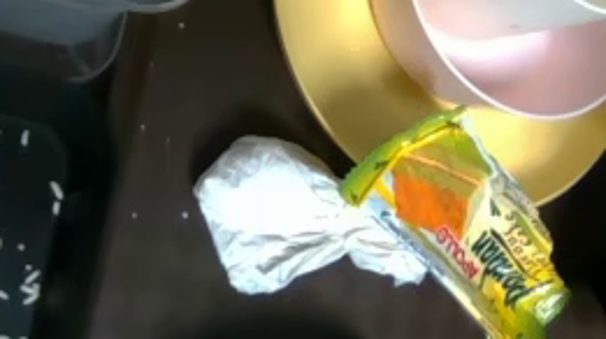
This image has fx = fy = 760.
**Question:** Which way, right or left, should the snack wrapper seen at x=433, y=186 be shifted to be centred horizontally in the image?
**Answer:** Left.

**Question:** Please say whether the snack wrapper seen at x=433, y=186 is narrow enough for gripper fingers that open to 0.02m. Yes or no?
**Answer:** No.

